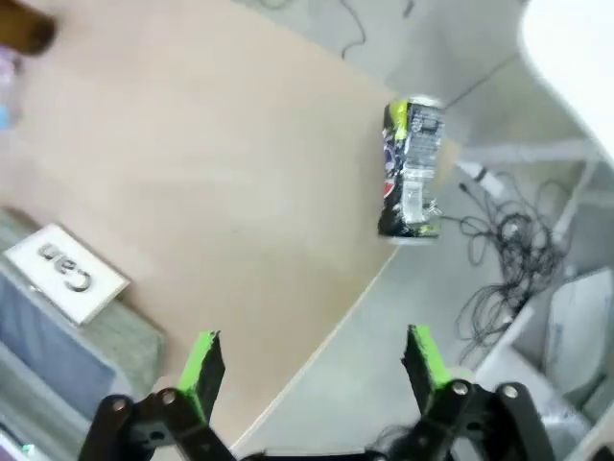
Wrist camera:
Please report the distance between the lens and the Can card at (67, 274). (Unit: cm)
26.6 cm

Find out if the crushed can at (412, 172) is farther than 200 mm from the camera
Yes

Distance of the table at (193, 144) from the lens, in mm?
291 mm

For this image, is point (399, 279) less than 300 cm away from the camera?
Yes

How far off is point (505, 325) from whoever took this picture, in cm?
122.9 cm

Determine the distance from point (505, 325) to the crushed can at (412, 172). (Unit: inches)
50.8 in

